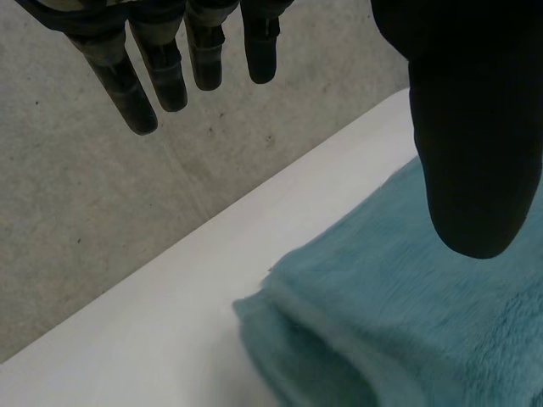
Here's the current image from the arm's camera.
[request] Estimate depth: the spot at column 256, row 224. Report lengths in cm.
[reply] 53.6
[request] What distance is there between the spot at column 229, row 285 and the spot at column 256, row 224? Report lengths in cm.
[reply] 14.8
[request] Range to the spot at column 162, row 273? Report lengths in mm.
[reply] 535
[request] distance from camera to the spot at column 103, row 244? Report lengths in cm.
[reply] 57.6
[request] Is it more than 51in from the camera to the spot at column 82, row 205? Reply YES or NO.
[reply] NO
